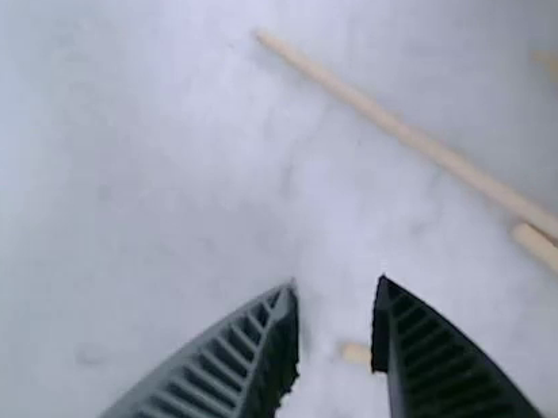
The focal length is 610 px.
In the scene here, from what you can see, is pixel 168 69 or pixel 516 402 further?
pixel 168 69

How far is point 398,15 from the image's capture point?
0.164 m

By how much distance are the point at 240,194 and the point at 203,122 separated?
0.90 inches

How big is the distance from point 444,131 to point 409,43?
0.026m

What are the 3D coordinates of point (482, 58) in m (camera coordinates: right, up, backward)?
(0.054, 0.040, -0.159)

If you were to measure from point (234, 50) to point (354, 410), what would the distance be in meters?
0.102

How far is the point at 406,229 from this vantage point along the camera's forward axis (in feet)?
0.523

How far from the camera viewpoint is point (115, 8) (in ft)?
0.592

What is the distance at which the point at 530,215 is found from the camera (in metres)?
0.150

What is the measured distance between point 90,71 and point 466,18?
0.107 metres

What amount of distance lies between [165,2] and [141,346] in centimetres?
9.7

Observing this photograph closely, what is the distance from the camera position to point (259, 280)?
0.547 feet

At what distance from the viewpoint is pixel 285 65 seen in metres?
0.169

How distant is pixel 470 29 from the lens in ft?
0.525

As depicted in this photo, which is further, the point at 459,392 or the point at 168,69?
the point at 168,69

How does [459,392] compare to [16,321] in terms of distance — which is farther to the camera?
[16,321]

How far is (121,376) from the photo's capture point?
17.4cm

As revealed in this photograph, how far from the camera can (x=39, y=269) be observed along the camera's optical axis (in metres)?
0.181

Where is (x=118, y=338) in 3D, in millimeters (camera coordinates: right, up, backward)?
(-44, -36, -175)

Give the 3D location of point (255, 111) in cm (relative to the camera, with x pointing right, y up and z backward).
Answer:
(-0.7, 2.7, -17.0)

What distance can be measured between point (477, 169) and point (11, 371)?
5.51 inches
